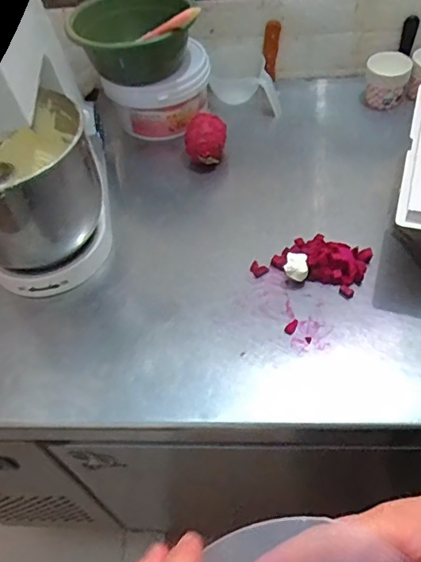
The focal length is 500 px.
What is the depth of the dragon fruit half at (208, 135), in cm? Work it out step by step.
Opposite edges: (205, 111), (205, 165)
Physical span ≈ 9.9 cm
Span in pixels = 165 - 111 = 54 px
Depth = focal length × physical span / span in pixels = 500 × 9.9 / 54 = 91.7 cm
